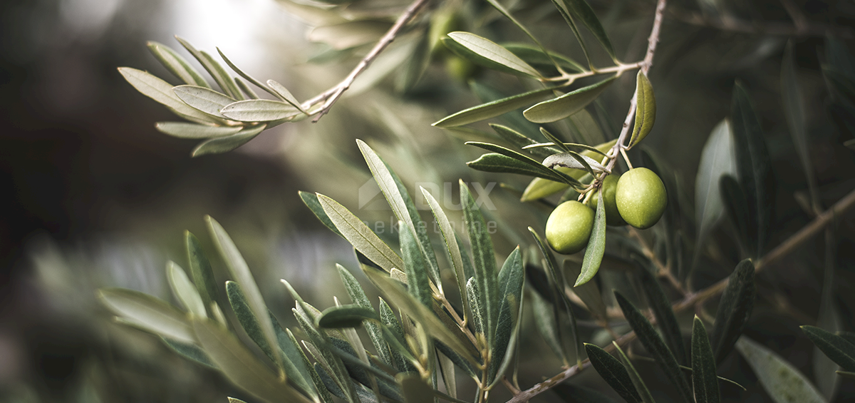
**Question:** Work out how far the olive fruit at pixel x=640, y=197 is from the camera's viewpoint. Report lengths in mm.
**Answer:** Looking through the camera, the olive fruit at pixel x=640, y=197 is about 155 mm away.

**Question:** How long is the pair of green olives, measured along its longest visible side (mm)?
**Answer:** Lengthwise, the pair of green olives comes in at around 43 mm.

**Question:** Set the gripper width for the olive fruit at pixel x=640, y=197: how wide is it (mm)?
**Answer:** The width of the olive fruit at pixel x=640, y=197 is 19 mm.

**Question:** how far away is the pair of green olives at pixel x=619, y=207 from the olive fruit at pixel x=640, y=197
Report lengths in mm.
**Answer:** As the crow flies, the olive fruit at pixel x=640, y=197 to the pair of green olives at pixel x=619, y=207 is 7 mm.

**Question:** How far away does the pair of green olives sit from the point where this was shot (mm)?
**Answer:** The z-distance from the camera to the pair of green olives is 160 mm.

